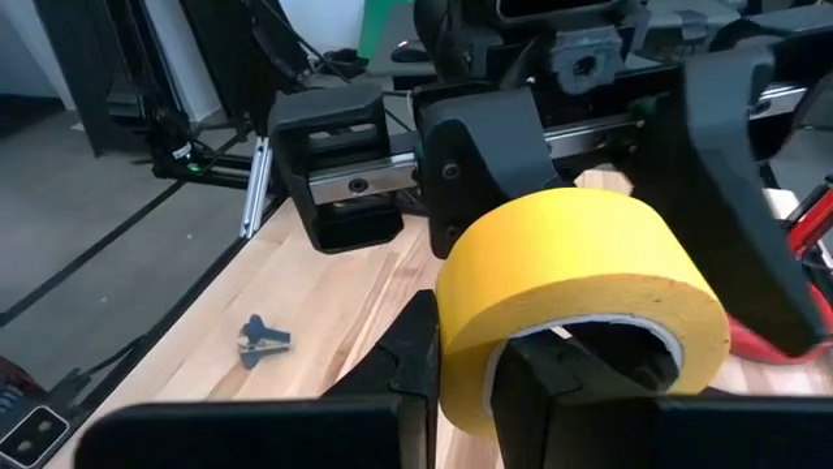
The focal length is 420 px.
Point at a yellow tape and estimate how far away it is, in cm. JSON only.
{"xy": [568, 258], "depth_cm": 7.3}
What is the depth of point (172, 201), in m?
2.237
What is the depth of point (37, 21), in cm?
275.2
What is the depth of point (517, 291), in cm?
7.3
